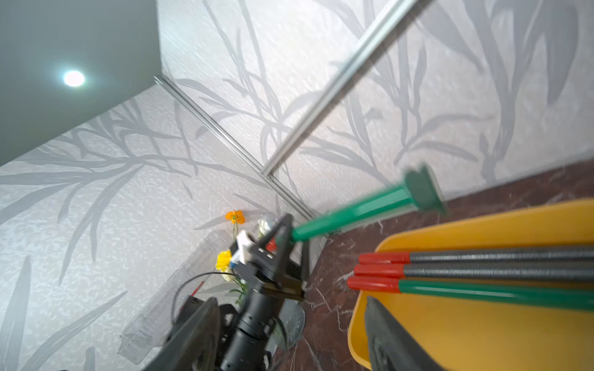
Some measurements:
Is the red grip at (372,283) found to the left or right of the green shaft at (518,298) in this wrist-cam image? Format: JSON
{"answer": "left"}
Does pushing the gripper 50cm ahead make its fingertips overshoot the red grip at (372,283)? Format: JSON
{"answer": true}
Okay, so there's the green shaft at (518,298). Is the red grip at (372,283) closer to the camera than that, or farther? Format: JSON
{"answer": "farther"}
